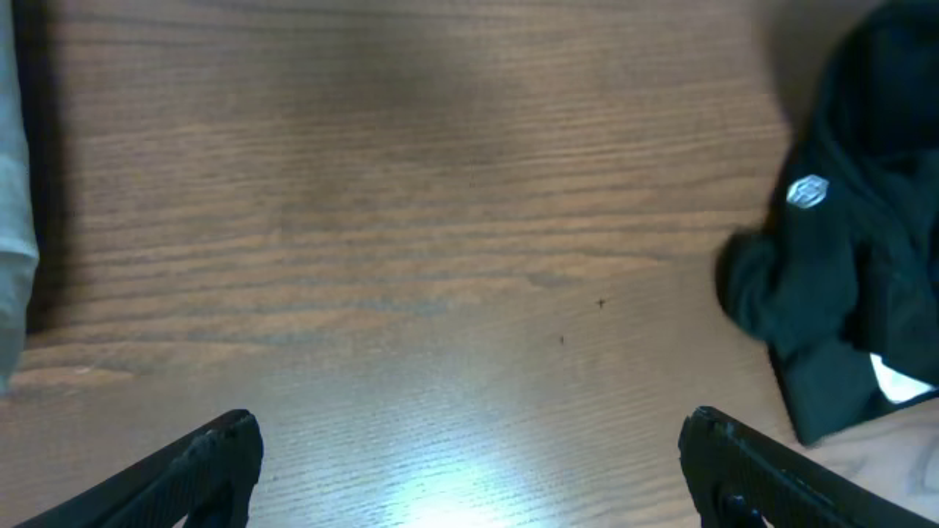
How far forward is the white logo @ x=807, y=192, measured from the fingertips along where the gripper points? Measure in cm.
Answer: about 27.0 centimetres
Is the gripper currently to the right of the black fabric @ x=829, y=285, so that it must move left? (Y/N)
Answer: N
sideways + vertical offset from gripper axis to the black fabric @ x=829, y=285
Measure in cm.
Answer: 25.8 centimetres right, 9.1 centimetres down
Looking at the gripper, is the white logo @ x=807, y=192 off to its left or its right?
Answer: right
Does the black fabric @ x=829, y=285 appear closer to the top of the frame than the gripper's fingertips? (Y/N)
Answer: Y
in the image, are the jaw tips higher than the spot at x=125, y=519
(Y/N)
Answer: Y
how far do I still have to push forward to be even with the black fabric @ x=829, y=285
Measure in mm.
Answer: about 229 millimetres
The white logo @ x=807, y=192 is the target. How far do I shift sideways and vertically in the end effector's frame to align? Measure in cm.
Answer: 25.0 centimetres right, 3.5 centimetres down
